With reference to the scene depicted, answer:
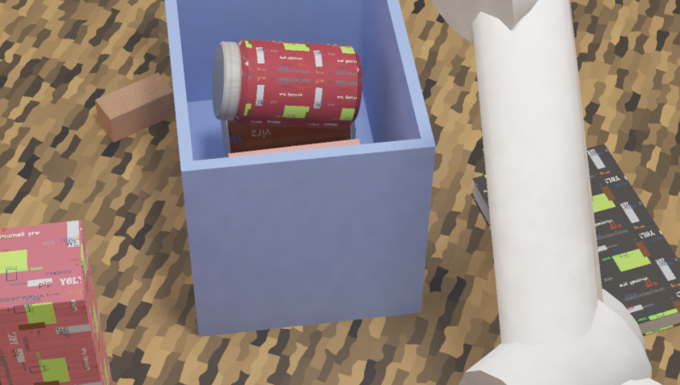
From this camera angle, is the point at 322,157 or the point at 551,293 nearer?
the point at 551,293

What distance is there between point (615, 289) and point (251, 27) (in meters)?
0.430

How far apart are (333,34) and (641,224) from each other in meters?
0.352

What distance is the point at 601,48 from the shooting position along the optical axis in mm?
1529

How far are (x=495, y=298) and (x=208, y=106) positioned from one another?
14.34 inches

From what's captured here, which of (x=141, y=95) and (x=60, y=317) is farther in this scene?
(x=141, y=95)

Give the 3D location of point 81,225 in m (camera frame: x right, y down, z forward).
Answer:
(-0.194, 0.025, 1.081)

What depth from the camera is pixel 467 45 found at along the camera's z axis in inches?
60.24

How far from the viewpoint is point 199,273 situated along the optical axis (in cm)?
121.1

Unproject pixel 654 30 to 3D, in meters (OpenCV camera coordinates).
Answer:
(0.338, -0.174, 1.548)

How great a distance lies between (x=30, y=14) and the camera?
155.4 centimetres

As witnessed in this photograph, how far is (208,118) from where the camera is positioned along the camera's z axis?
1.451 meters

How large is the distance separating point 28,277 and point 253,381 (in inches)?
10.70

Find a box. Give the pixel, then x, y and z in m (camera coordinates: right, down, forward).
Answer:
(135, 107), at (-0.201, -0.084, 1.417)

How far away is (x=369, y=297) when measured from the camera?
50.00 inches

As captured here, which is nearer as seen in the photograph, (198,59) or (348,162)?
(348,162)

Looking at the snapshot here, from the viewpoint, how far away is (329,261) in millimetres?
1223

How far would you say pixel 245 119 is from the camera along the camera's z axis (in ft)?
4.107
